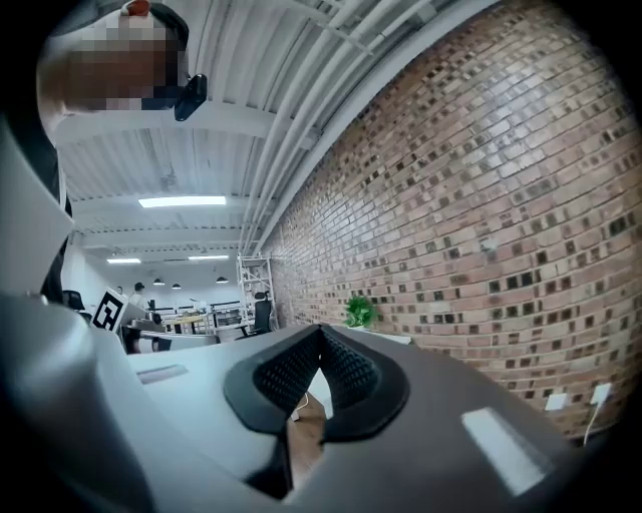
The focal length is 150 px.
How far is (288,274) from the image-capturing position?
2.223m

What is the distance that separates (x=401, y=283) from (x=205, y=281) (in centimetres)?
531.3

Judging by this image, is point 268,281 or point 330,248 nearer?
point 330,248

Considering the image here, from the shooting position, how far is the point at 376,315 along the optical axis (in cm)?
90.6

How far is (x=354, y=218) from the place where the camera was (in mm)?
1081

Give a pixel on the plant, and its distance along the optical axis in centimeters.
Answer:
[358,311], 90.8 centimeters

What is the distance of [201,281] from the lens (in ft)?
13.083

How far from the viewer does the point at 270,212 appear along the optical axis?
9.247 ft

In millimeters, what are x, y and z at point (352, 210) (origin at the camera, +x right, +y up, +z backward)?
(229, 307, -1095)

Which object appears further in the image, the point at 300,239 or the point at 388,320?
the point at 300,239

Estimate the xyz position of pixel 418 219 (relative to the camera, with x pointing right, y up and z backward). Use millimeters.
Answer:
(499, 166, -695)

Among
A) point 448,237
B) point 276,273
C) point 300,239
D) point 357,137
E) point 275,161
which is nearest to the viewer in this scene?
point 448,237

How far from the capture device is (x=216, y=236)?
346.8 cm

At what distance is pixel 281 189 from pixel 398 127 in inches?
90.82

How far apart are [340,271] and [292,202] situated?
129.6 cm

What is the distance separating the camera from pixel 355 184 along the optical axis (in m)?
1.056

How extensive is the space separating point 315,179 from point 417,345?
5.413ft

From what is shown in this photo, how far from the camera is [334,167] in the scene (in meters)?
1.247
